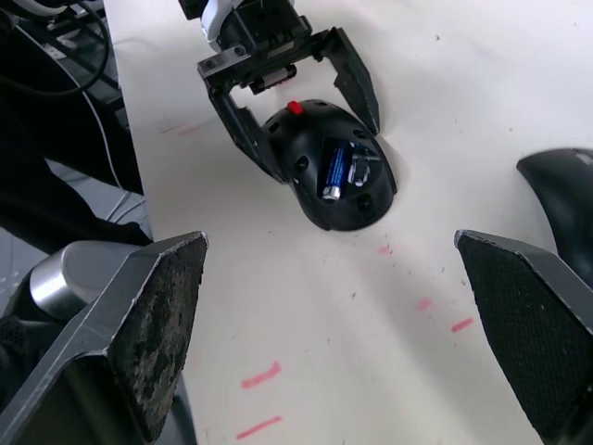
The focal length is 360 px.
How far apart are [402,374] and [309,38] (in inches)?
8.01

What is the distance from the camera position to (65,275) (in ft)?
1.158

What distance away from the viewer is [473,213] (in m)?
0.206

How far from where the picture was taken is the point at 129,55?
0.372 metres

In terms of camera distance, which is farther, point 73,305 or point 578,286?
point 73,305

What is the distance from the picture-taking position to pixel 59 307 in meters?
0.336

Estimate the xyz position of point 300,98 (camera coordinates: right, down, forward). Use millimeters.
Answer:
(4, -94, 284)

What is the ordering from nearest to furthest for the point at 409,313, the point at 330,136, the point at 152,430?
1. the point at 152,430
2. the point at 409,313
3. the point at 330,136

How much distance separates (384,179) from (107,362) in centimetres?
18.0

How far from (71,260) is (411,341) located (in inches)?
13.69

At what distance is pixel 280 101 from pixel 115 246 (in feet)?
0.918

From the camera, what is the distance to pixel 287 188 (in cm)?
24.1

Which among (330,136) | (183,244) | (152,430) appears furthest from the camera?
(330,136)

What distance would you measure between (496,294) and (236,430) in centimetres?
13.7

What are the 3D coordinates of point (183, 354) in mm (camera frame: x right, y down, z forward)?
(-25, 30, 81)

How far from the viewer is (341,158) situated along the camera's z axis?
0.695 ft

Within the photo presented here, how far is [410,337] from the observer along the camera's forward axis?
17.5 cm

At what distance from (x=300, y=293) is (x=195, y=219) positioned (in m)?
0.090

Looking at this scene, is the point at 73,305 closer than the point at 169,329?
No

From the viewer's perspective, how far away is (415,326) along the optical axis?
0.178 m

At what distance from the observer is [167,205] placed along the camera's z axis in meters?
0.252

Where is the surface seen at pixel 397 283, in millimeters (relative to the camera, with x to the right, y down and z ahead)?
(53, 33, 192)
